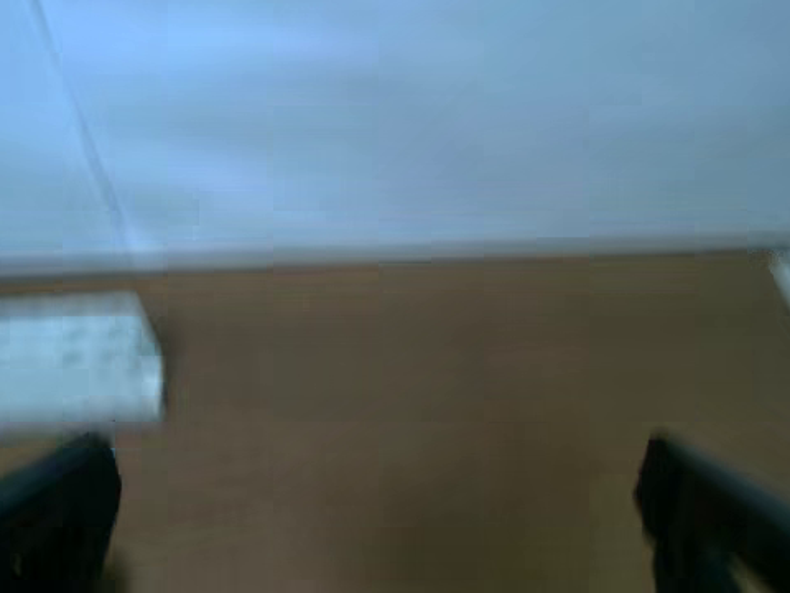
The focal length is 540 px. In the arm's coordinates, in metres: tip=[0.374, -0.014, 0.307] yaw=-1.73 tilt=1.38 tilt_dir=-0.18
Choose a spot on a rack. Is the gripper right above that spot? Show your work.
Rack: pixel (18, 363)
Spot straight below the gripper: below the picture
Offset right in the picture ~ -0.269 m
Offset up in the picture ~ 0.183 m
Picture right, in the arm's axes = (cos(yaw), sin(yaw)) = (cos(-1.73), sin(-1.73)) = (-0.159, -0.987)
Picture up, in the arm's axes = (-sin(yaw), cos(yaw)) = (0.987, -0.159)
Move = offset right * picture right + offset up * picture up = -0.269 * (-0.159, -0.987) + 0.183 * (0.987, -0.159) = (0.223, 0.236) m
Goal = tip + move = (0.374, -0.014) + (0.223, 0.236) = (0.597, 0.222) m
Distance to move = sqrt(0.223**2 + 0.236**2) = 0.325 m
Lined up (within 0.02 m)? 0.325 >= 0.02, so no
